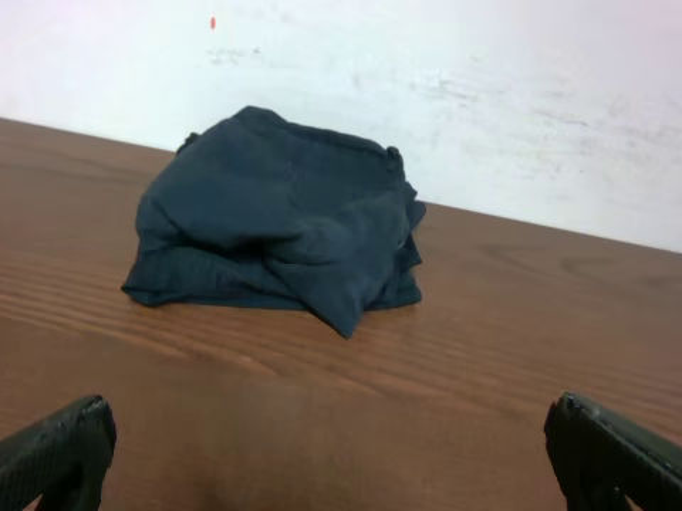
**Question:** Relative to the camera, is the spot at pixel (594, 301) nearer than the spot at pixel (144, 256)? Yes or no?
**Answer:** no

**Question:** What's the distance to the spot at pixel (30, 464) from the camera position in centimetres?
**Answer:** roughly 6.9 cm

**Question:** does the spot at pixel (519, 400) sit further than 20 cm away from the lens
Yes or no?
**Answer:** yes

